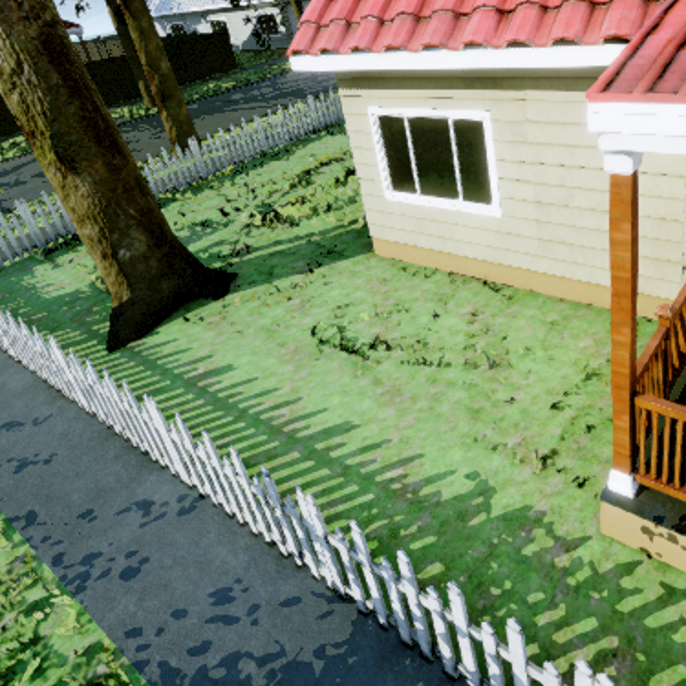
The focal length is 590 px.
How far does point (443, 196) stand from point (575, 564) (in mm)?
4869

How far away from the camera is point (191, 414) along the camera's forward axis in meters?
7.39

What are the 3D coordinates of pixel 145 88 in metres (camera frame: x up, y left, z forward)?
(11.36, 8.63, 26.08)

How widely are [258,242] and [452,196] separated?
442 cm

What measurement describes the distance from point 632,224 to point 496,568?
295cm

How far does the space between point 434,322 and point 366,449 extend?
2.11 metres

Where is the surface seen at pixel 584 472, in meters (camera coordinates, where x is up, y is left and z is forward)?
(-1.13, -2.15, 5.16)

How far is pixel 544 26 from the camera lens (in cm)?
503

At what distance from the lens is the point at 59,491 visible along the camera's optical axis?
6.92m

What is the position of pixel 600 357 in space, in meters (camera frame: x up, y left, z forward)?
(-0.16, -2.86, 6.22)

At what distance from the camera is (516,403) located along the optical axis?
6.04 metres

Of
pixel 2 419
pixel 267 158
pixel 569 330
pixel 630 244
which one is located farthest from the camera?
pixel 267 158

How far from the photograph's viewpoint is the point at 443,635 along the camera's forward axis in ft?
13.4

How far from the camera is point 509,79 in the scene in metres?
5.99

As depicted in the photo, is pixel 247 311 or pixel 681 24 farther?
pixel 247 311

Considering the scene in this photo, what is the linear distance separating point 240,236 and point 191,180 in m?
4.70

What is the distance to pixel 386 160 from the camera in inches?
319

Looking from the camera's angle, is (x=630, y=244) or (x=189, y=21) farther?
(x=189, y=21)

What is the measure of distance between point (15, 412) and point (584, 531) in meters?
7.00

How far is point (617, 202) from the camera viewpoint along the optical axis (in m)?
3.13

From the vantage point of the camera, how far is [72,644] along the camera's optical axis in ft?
17.8

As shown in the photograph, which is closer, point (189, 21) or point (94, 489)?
point (94, 489)

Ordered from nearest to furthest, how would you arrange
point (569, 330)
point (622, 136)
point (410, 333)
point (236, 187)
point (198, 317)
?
point (622, 136) < point (569, 330) < point (410, 333) < point (198, 317) < point (236, 187)
